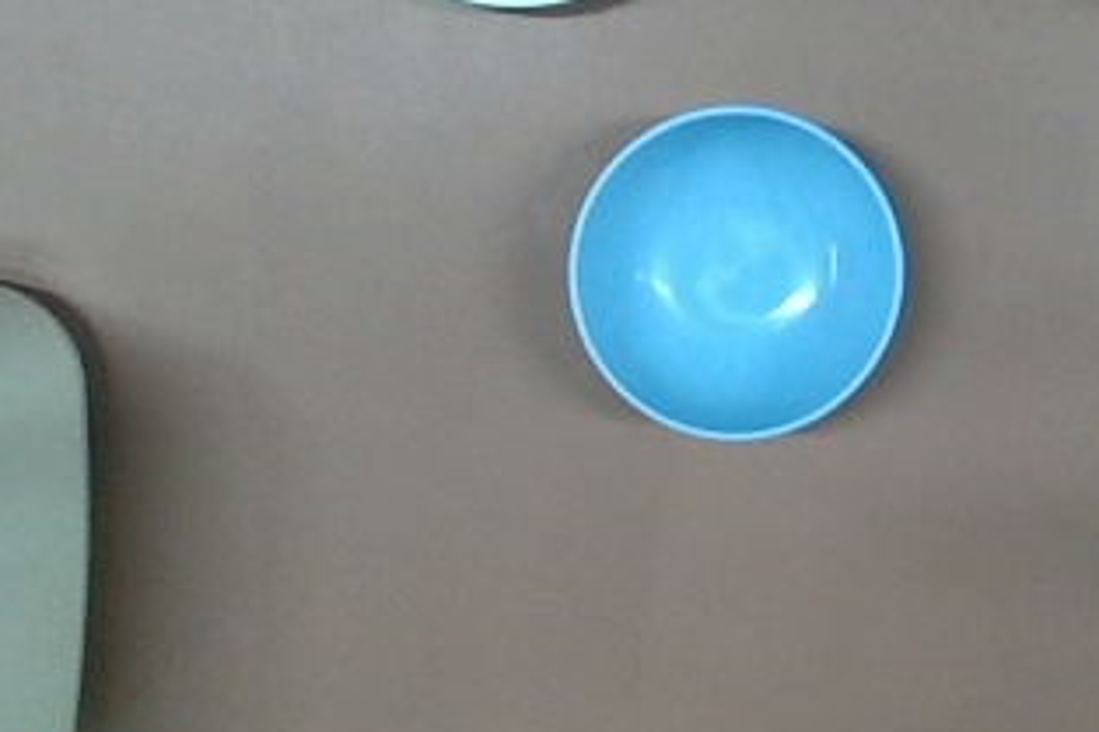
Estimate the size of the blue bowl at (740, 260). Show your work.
True size ≈ 13.5 cm
Edge pixels: (736, 106), (736, 439)
Size in the image = 439 - 106 = 333 px
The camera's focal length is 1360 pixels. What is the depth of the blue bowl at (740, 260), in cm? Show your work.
Depth = focal length * true size / size in the image = 1360 * 13.5 / 333 = 55.1 cm
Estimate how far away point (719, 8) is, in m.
0.583
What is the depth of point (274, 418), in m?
0.627
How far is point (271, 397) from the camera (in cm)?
62.6
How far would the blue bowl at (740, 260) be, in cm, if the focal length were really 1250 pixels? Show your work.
Depth = focal length * true size / size in the image = 1250 * 13.5 / 333 = 50.7 cm
